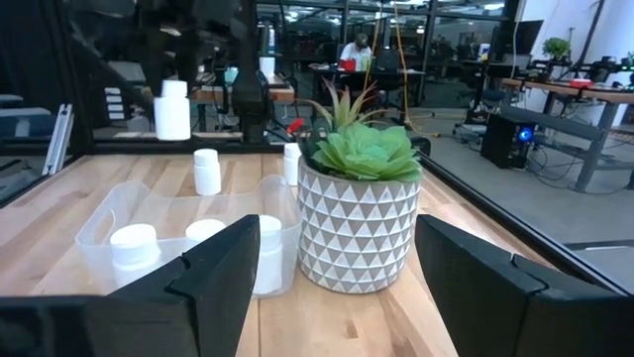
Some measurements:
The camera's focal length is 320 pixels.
Which side of the fingers is the green potted plant at column 362, row 214 on, and how far over? Reply in plain English.
Answer:
For the green potted plant at column 362, row 214: 32 millimetres right.
Compute the distance along the gripper's forward axis from the finger tips to the green potted plant at column 362, row 214. Reply in plain English.
Answer:
Around 173 millimetres forward.
